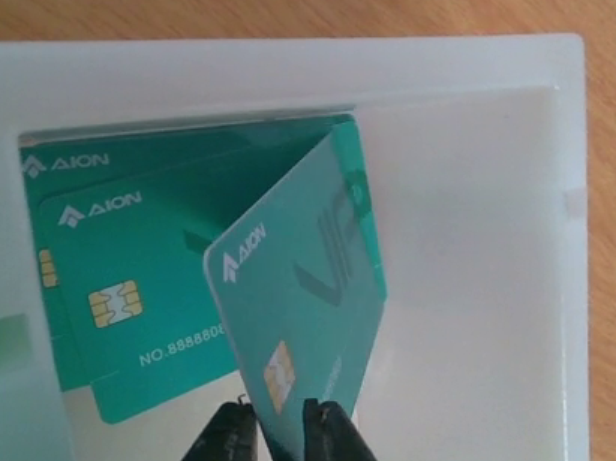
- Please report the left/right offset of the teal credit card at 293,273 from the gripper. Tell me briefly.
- Looks like 0.002 m right.
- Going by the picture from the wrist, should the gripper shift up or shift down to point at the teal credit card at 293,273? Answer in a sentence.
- Go up to aim at the teal credit card at 293,273.
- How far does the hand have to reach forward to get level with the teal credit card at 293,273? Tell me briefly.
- About 0.029 m.
